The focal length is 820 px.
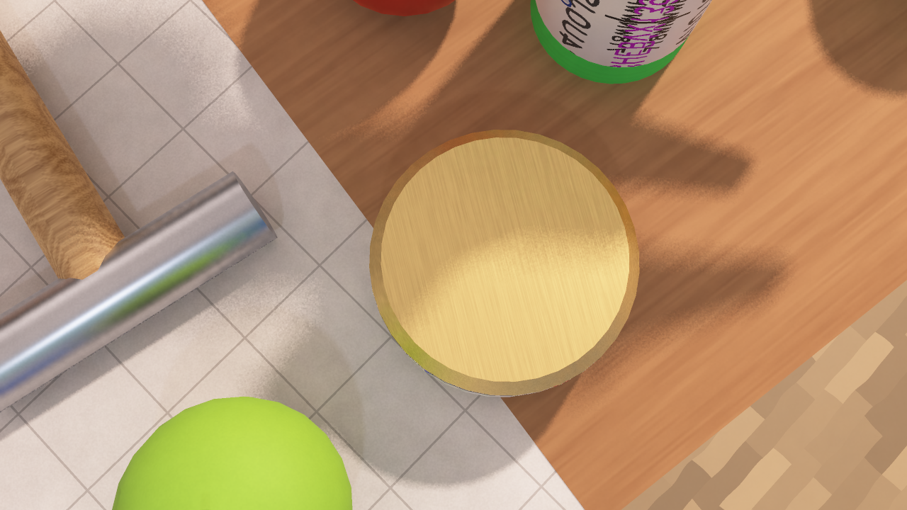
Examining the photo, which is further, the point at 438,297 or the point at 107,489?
the point at 107,489

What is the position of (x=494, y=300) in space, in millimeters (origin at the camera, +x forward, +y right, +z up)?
(253, 13, -14)

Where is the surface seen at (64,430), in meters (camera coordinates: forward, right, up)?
(0.279, -0.132, -0.059)

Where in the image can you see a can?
(504,263)

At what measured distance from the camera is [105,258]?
0.266m

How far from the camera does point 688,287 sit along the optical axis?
0.289 m

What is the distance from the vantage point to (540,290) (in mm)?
253

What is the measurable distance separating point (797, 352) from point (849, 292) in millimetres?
29

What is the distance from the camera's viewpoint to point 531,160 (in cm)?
26.1

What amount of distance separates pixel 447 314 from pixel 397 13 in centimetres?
10.8

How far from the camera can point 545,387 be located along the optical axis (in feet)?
0.824

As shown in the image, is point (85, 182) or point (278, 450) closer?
point (278, 450)

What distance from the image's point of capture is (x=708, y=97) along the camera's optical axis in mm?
302

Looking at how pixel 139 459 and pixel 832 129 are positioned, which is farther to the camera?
pixel 832 129

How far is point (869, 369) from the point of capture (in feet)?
2.973

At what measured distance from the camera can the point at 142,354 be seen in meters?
0.284

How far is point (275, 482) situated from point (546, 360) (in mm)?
86

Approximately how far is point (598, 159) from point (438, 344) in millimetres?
96
